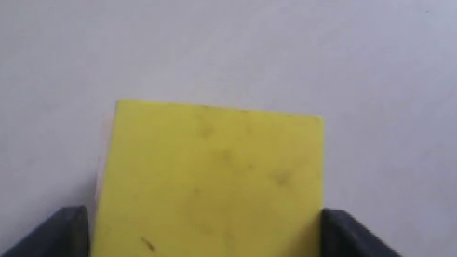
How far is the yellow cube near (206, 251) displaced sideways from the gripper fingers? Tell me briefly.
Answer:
For the yellow cube near (206, 251): 1 millimeter left.
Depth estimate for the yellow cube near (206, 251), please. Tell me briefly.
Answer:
Close to 114 millimeters.
